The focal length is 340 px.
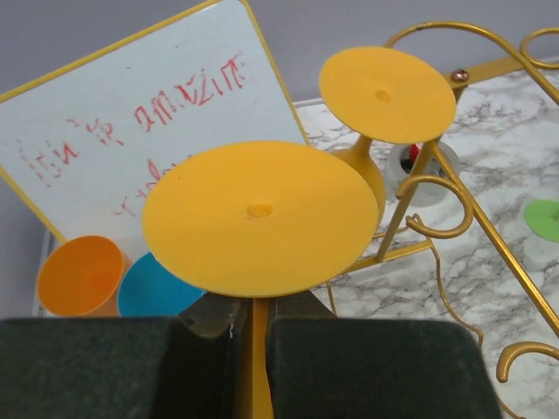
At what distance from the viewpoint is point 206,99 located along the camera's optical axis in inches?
17.26

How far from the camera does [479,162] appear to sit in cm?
57.6

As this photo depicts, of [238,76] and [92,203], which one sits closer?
[92,203]

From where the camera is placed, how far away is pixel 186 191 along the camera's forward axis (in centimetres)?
11.6

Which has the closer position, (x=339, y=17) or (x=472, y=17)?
(x=339, y=17)

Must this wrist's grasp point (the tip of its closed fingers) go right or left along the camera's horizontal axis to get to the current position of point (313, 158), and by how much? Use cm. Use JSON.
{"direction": "right", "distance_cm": 1.8}

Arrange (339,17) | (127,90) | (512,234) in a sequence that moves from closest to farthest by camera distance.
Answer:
(127,90) → (512,234) → (339,17)

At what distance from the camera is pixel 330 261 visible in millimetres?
93

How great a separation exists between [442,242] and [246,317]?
48.8 cm

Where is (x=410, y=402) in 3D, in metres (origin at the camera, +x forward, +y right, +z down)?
(0.029, 0.011, 0.016)

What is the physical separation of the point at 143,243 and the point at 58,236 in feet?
0.31

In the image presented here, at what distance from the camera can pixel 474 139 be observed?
1.976ft

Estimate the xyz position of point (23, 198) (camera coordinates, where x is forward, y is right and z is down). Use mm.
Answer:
(370, -283, -17)

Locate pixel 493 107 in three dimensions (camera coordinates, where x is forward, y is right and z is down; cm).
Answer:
(64.1, 39.9, -20.1)

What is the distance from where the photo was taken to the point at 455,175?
0.533ft

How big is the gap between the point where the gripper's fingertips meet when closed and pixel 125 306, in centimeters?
23.0

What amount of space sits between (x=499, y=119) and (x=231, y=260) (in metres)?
0.70

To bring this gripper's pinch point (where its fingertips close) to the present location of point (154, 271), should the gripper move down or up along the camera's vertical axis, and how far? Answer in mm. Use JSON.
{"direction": "down", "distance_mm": 40}

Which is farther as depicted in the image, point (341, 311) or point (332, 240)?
point (341, 311)

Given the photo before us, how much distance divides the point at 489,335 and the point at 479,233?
15.0 centimetres

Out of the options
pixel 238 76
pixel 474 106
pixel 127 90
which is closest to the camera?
pixel 127 90

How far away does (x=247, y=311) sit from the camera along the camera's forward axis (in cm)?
8.5

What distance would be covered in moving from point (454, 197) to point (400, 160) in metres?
0.11

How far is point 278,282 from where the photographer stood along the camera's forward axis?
0.09 meters

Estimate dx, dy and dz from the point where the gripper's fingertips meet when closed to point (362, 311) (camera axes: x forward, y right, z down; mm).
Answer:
(308, 113, 112)

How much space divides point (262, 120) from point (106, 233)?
25.2 centimetres

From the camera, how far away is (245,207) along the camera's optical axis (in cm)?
11.1
